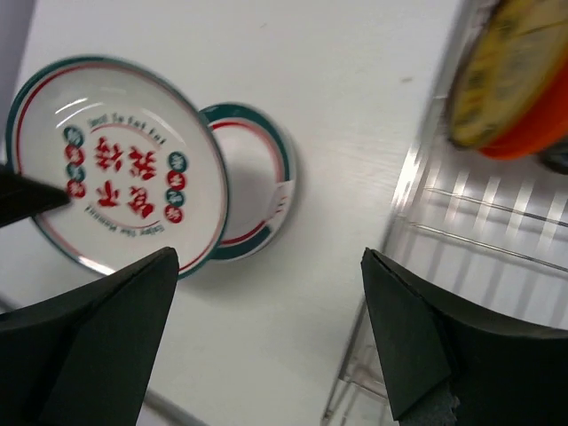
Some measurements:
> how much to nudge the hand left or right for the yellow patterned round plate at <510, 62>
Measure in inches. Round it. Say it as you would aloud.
right seven inches
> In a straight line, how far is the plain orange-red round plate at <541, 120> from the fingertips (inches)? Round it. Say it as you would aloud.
eight inches
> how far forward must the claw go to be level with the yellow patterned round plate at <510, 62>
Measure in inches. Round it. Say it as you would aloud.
seven inches
